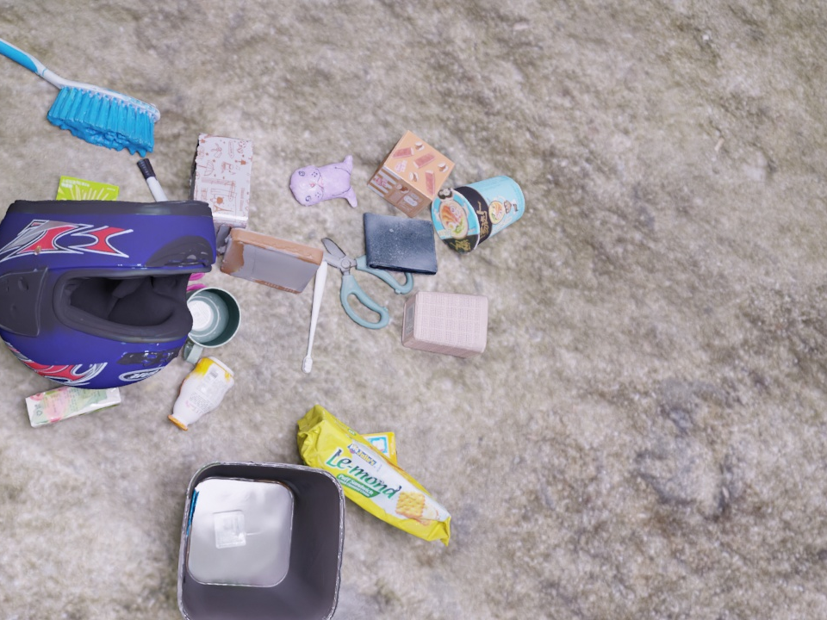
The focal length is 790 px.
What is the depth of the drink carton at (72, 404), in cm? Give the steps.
Endpoints: (27, 414), (119, 388)
True span ≈ 13.2 cm
Span in pixels = √((119 - 27)² + (414 - 388)²) = 96 px
Depth = focal length × true span / span in pixels = 790 × 13.2 / 96 = 108.6 cm
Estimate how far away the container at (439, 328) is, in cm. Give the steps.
Endpoints: (402, 323), (488, 323)
True span ≈ 13.2 cm
Span in pixels = 488 - 402 = 86 px
Depth = focal length × true span / span in pixels = 790 × 13.2 / 86 = 121.3 cm
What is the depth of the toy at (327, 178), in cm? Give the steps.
Endpoints: (289, 181), (350, 181)
True span ≈ 9.6 cm
Span in pixels = 350 - 289 = 61 px
Depth = focal length × true span / span in pixels = 790 × 9.6 / 61 = 124.3 cm
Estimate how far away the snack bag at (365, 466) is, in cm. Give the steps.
Endpoints: (297, 423), (450, 531)
True span ≈ 25.9 cm
Span in pixels = √((450 - 297)² + (531 - 423)²) = 187 px
Depth = focal length × true span / span in pixels = 790 × 25.9 / 187 = 109.4 cm
